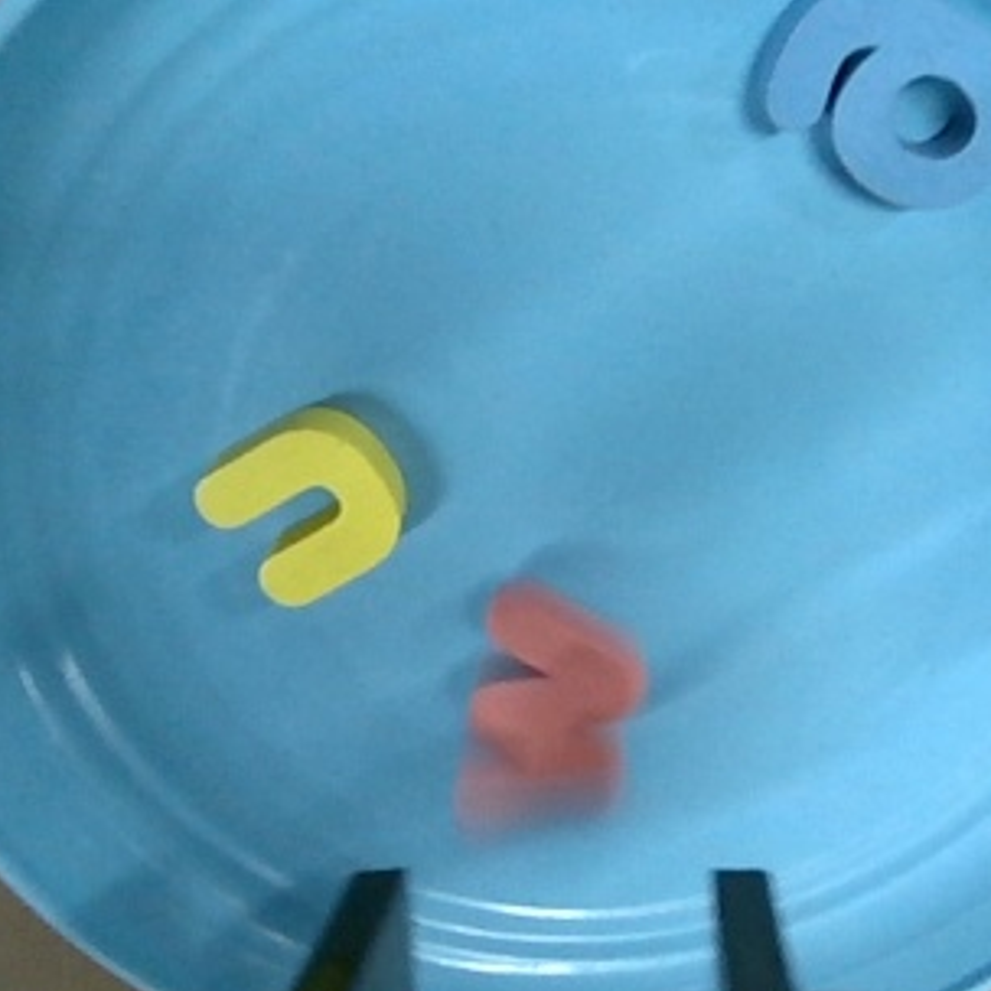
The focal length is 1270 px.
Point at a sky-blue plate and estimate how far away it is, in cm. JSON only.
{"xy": [86, 171], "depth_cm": 14.7}
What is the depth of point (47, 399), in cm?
16.2
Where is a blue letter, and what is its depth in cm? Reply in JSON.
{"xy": [907, 92], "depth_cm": 15.9}
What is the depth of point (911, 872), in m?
0.211
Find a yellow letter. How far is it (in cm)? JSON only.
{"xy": [363, 487], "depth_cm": 17.3}
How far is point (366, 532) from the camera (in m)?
0.175
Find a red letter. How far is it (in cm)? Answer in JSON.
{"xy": [549, 702], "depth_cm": 19.4}
